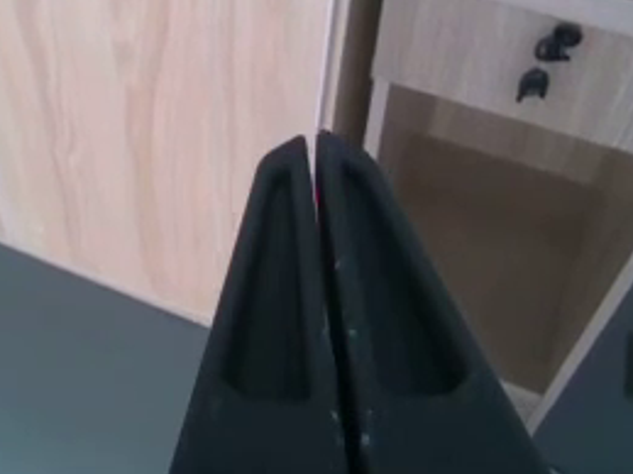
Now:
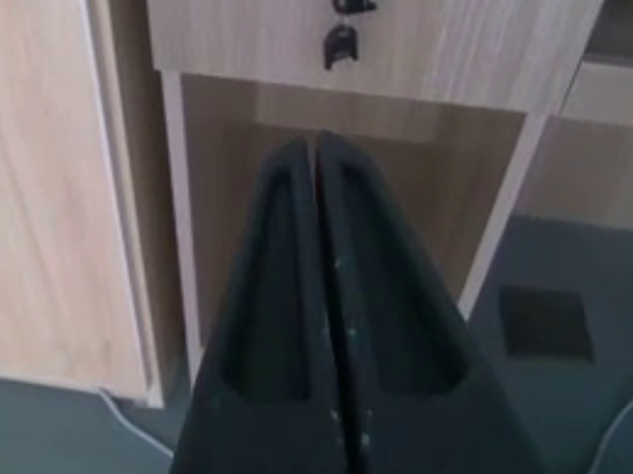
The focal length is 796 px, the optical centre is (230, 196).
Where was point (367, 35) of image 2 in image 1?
[557, 80]
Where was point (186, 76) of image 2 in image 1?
[395, 87]
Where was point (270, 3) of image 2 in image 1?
[479, 41]
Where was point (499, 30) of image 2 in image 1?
out of view
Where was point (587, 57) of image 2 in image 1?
out of view
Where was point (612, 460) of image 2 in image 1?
out of view
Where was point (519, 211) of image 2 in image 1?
out of view
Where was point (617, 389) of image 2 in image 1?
out of view
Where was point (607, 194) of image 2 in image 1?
out of view
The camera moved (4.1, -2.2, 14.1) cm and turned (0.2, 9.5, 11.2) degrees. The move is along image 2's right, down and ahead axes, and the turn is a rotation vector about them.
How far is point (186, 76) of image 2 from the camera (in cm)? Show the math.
In image 1: (395, 87)
Lens distortion: small
Corrected for the turn = (395, 87) rotated by (-0.2, -9.5, -11.2) degrees = (238, 75)
Parallax in x = 238 − 186 = 52 px
Pixels from centre = 238 − 230 = 8 px
Depth = (focal length × move right − pixels from centre × move ahead) / parallax = (796 × 4.1 − 8 × 14.1) / 52 = (3263.6 − 112.8) / 52 = 3150.8 / 52 = 60.6 cm
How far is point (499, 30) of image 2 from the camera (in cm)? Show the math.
In image 1: out of view, so can't triangulate
Estimated depth ≈ 52.9 cm
